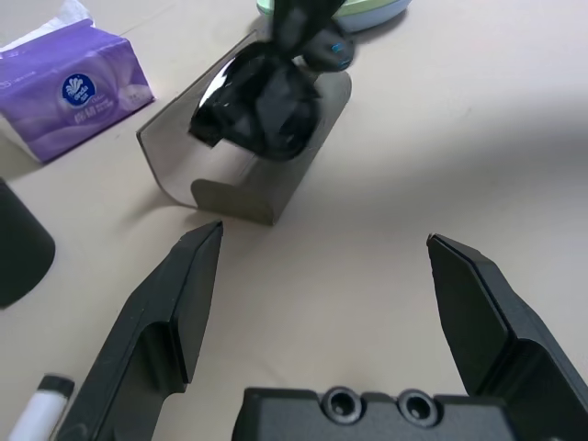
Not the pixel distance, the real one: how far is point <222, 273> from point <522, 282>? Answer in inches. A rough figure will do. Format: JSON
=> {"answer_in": 6}
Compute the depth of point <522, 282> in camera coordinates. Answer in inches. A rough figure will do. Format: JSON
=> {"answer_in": 7}
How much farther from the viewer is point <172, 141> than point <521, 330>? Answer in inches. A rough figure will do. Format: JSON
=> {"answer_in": 6}
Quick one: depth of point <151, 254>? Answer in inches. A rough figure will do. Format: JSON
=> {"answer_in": 9}
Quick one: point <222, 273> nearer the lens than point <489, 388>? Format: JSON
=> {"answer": false}
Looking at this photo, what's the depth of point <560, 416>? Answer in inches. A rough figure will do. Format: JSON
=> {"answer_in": 3}
